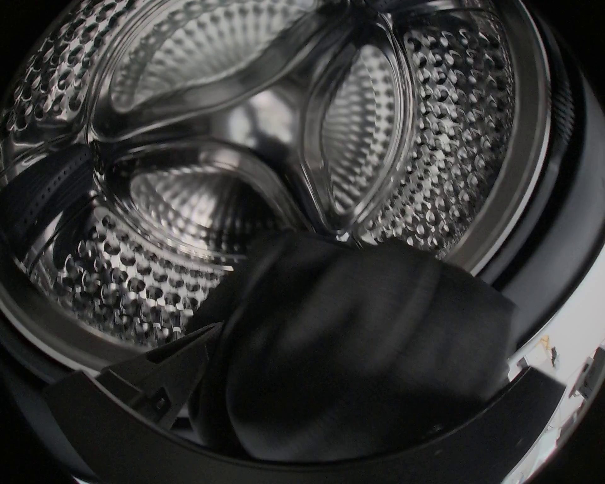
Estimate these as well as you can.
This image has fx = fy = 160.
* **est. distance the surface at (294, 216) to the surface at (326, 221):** 6.8 centimeters
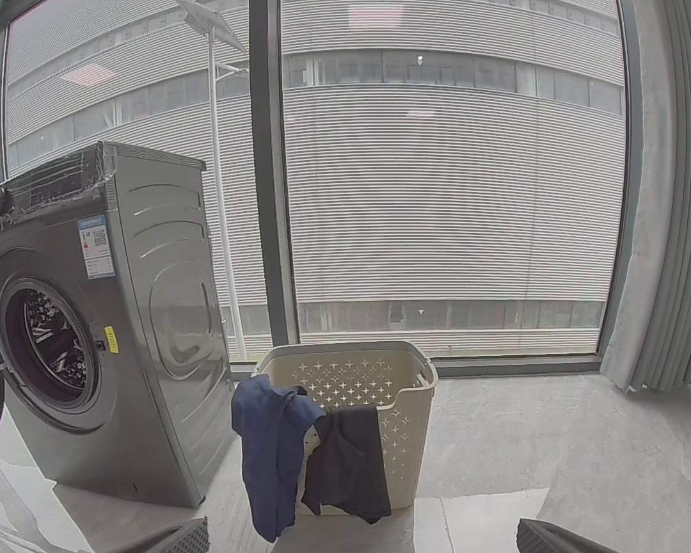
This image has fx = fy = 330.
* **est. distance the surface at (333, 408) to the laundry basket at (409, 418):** 15.3 centimeters
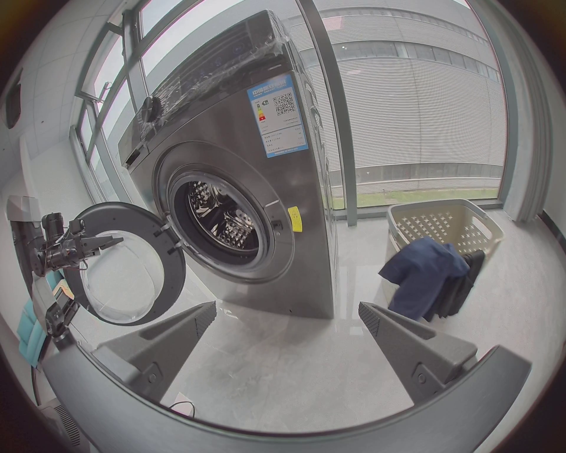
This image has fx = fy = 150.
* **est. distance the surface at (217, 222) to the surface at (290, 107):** 62.1 centimeters
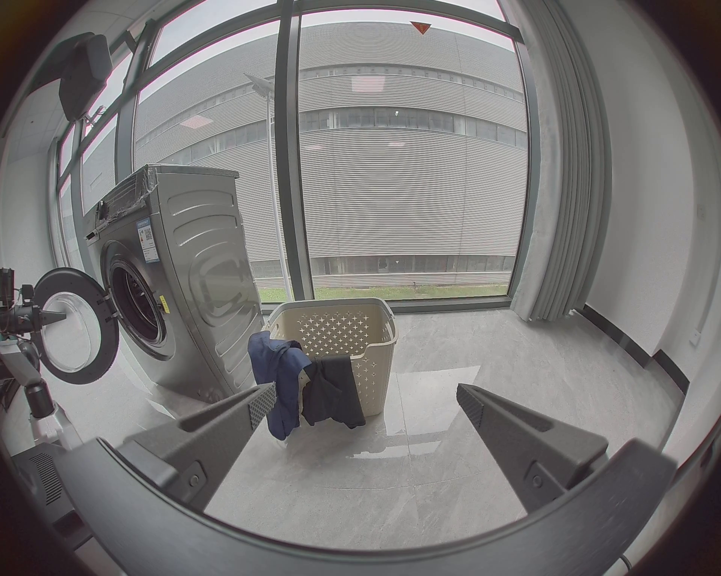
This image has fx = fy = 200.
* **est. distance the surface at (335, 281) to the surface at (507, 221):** 119.5 centimeters
